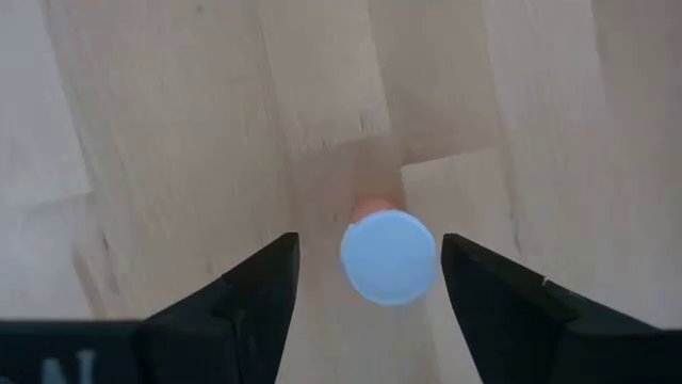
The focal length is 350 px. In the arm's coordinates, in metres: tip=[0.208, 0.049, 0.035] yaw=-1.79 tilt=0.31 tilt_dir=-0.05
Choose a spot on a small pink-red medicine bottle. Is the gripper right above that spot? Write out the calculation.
Small pink-red medicine bottle: pixel (389, 256)
Where the gripper would land: (374, 250)
Error right in the picture ≈ 0.004 m
Error up in the picture ≈ 0.002 m
Picture right, in the arm's axes = (cos(yaw), sin(yaw)) = (cos(-1.79), sin(-1.79)) = (-0.217, -0.976)
Picture up, in the arm's axes = (-sin(yaw), cos(yaw)) = (0.976, -0.217)
Move = error right × picture right + error up × picture up = 0.004 × (-0.217, -0.976) + 0.002 × (0.976, -0.217) = (0.001, -0.004) m
Goal = tip + move = (0.208, 0.049) + (0.001, -0.004) = (0.209, 0.045) m
Distance to move = √(0.001² + (-0.004)²) = 0.004 m
Lined up (within 0.02 m)? 0.004 < 0.02, so yes
